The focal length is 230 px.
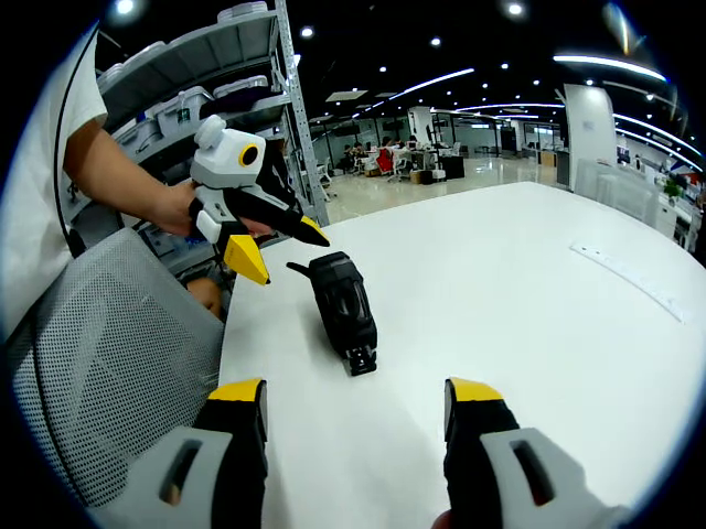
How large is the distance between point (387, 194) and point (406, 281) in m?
3.584

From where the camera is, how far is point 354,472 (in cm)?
11.8

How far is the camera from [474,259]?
0.325 metres

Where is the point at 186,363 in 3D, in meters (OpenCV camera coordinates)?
(-0.194, 0.103, 0.198)

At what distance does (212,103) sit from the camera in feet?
2.057

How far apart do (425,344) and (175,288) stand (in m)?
0.312

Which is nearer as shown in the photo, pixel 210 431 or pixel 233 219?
pixel 210 431

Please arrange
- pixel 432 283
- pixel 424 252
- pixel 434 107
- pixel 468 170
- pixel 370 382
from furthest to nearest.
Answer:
pixel 434 107 > pixel 468 170 > pixel 424 252 > pixel 432 283 > pixel 370 382

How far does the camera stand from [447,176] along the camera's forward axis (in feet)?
12.863

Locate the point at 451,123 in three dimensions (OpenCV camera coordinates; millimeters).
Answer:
(2499, -3953, 4919)

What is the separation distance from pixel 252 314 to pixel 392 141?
236.91 inches

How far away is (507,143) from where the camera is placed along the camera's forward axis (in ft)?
15.617

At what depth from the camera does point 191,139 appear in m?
0.693

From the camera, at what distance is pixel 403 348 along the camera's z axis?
214 millimetres

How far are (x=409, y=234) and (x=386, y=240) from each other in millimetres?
50

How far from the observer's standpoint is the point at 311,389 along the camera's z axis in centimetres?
18.9

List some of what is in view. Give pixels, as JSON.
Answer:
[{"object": "grey mesh chair", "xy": [100, 341]}]

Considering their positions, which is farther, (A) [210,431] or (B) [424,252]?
(B) [424,252]
